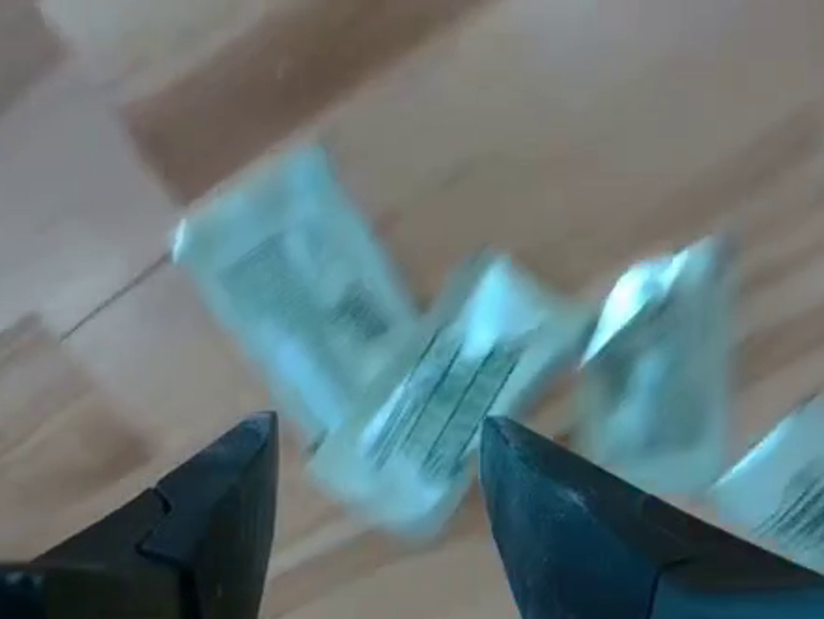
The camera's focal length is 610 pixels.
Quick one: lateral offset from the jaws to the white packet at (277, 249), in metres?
Roughly 0.022 m to the left for the white packet at (277, 249).
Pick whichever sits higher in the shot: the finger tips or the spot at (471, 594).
The finger tips are higher in the shot.
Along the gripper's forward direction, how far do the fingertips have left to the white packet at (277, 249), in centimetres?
2.6 cm ahead.
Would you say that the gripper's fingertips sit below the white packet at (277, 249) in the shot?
Yes.
